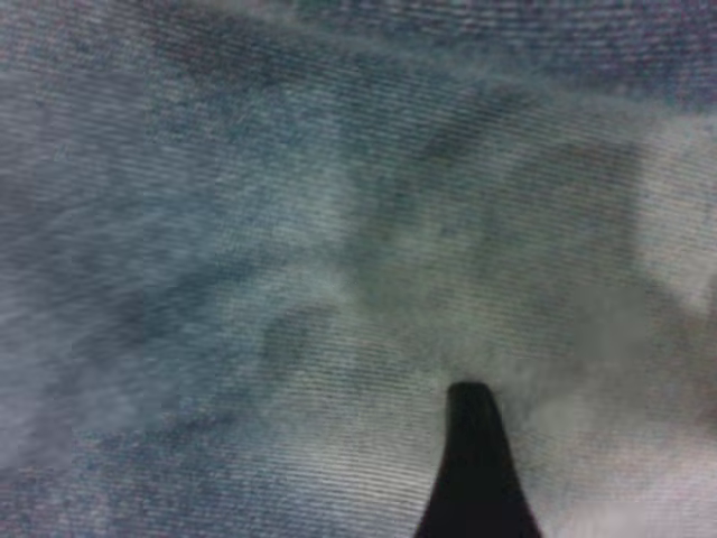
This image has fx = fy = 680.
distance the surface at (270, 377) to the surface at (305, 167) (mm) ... 38
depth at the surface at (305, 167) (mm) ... 117
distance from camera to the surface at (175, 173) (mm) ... 116
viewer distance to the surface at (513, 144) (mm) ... 116
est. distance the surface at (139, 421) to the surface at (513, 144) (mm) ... 81
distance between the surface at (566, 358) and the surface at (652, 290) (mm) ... 19
